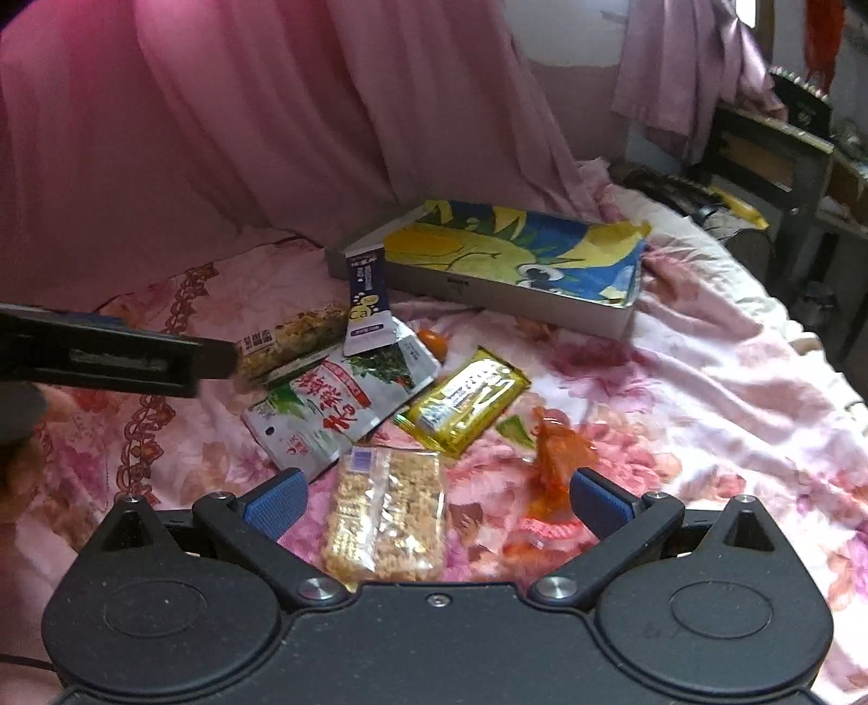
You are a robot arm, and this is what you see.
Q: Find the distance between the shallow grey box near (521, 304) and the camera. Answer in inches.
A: Around 15.2 inches.
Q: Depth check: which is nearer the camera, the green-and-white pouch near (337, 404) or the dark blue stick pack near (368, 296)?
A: The green-and-white pouch.
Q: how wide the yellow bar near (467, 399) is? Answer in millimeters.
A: Close to 55 millimeters.
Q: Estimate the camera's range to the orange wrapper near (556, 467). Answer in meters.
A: About 0.242 meters from the camera.
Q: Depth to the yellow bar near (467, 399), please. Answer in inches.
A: Depth: 13.0 inches.
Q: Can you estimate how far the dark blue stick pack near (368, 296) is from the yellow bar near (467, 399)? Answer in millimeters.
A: Around 136 millimeters, point to point.
